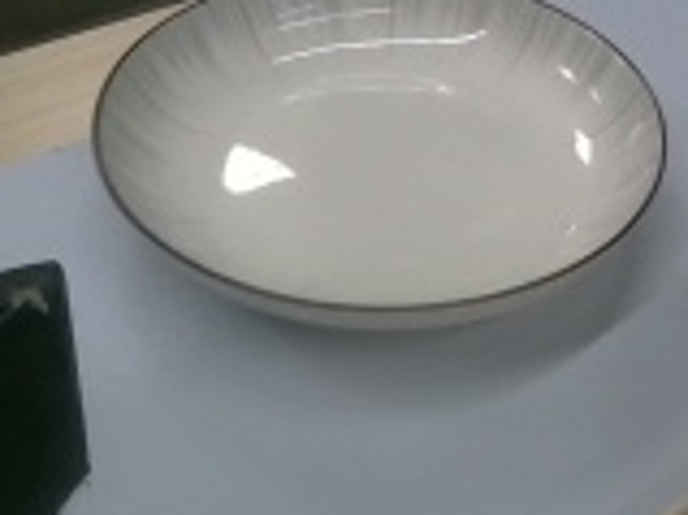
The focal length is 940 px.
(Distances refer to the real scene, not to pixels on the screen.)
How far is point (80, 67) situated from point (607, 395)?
0.879ft

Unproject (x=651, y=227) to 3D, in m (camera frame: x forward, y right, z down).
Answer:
(0.301, 0.101, -0.010)

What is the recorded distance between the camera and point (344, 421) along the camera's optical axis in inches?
9.84

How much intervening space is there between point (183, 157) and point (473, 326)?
4.40 inches

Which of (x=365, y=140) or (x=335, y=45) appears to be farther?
(x=335, y=45)

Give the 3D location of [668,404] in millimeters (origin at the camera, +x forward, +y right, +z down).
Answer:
(252, 89, 40)

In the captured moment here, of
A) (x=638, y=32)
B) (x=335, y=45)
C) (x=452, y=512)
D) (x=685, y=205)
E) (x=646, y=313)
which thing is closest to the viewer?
(x=452, y=512)

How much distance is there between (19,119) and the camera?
383 mm

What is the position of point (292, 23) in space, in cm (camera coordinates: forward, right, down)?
(35.4, -1.9, -8.8)

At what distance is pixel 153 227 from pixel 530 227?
11.5cm

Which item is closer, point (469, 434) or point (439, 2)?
point (469, 434)

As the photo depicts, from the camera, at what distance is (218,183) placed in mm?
310

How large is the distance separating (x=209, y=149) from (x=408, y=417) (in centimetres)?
12.2

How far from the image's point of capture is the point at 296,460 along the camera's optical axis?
242 millimetres

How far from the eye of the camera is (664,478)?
23.5 cm

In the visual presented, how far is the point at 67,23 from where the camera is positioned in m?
1.59

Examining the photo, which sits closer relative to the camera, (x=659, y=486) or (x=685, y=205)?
(x=659, y=486)

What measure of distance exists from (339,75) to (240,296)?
0.434 ft

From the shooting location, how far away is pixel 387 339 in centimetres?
27.0

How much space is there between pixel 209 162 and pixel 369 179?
0.05 metres

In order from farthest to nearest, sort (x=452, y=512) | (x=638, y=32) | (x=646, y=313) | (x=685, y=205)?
(x=638, y=32) → (x=685, y=205) → (x=646, y=313) → (x=452, y=512)

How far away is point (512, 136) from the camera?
325 millimetres

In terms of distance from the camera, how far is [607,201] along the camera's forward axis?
0.29 metres
